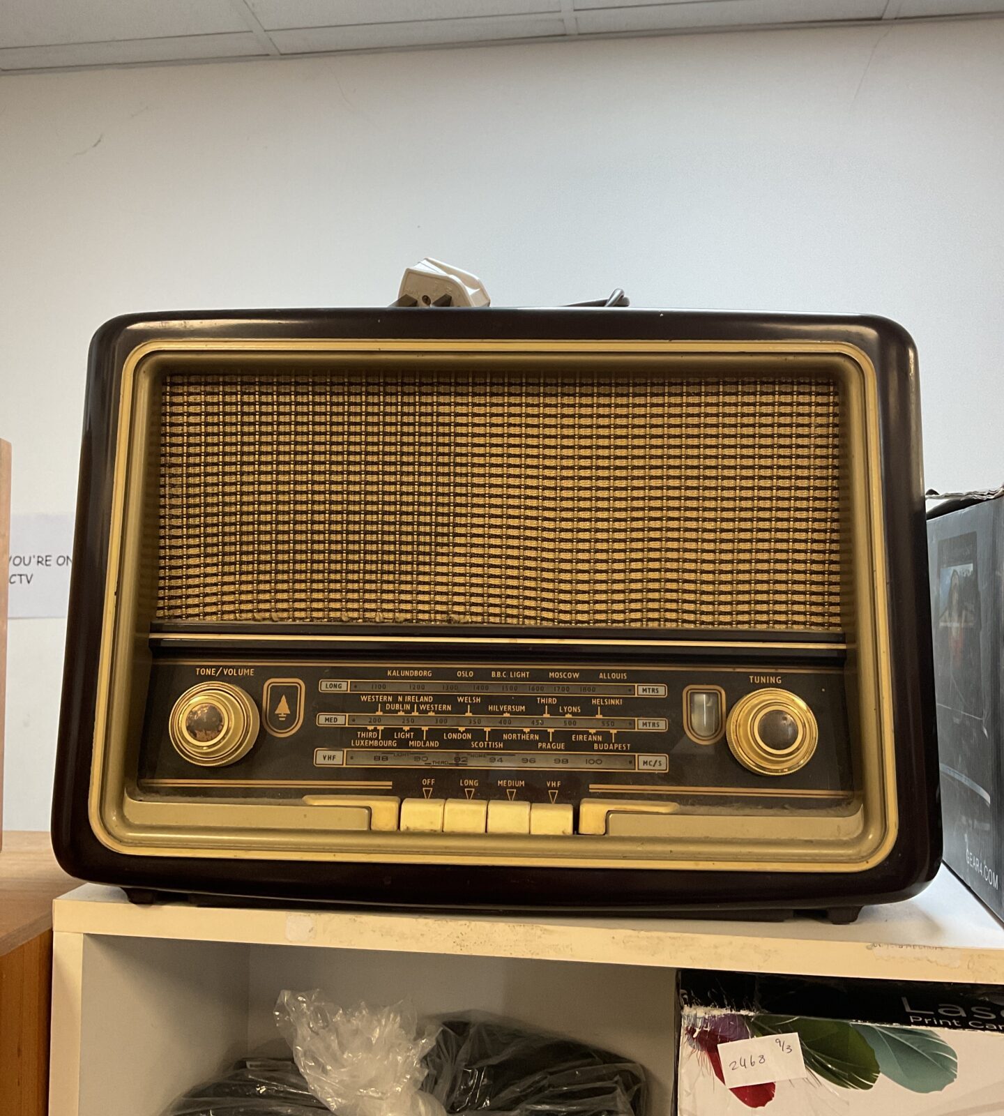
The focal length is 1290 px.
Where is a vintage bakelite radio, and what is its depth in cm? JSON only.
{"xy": [502, 608], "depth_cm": 75.8}
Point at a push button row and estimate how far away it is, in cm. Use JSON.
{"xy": [483, 816], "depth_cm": 71.9}
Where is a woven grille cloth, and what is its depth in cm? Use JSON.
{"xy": [503, 498], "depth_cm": 76.1}
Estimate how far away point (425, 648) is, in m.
0.754
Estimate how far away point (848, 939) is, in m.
0.691
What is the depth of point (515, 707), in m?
0.740
